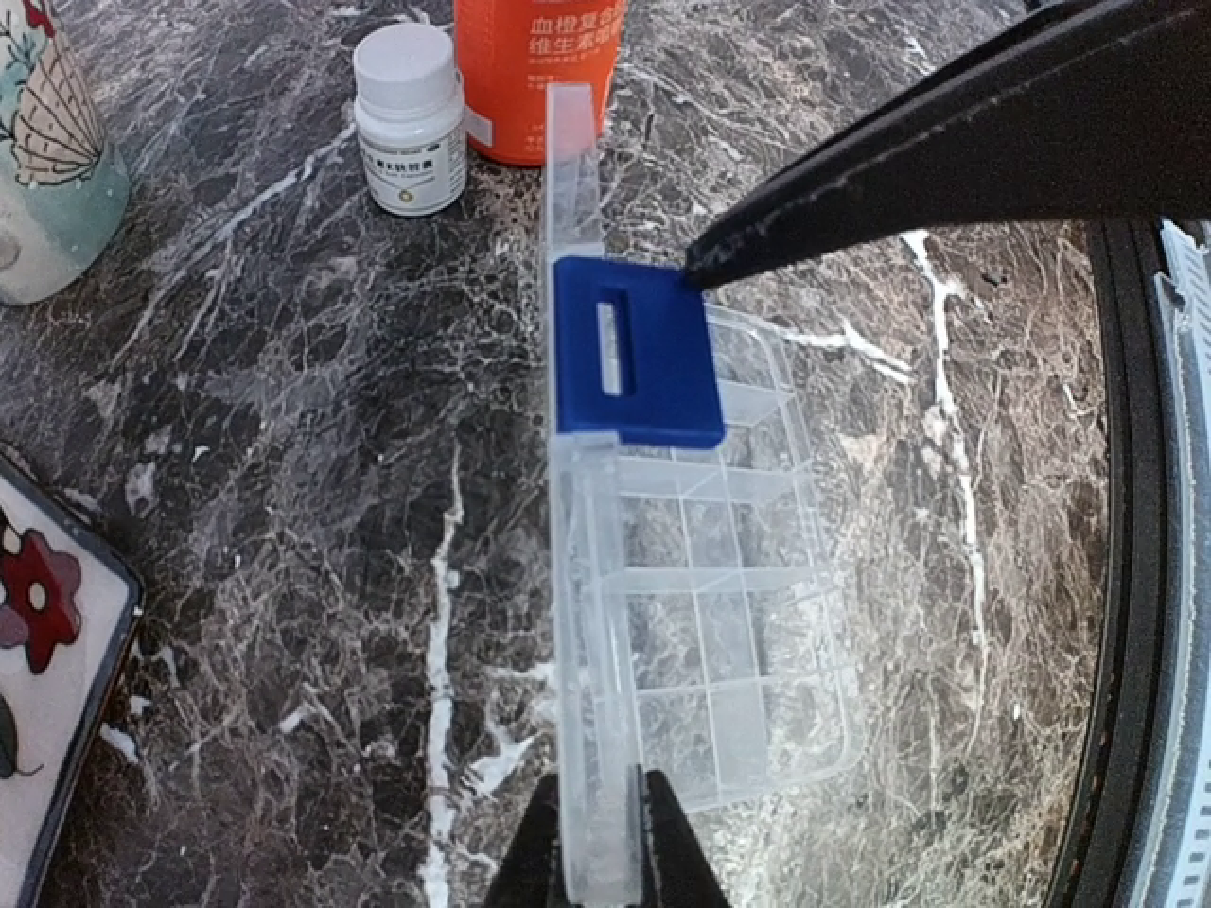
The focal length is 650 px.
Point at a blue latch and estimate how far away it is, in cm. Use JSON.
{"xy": [632, 335], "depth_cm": 7.5}
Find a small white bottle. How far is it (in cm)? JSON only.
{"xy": [409, 84], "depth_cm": 14.8}
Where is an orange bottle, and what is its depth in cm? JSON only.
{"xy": [519, 46], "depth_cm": 16.1}
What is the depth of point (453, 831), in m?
0.146
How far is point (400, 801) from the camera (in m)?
0.147
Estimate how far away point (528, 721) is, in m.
0.158
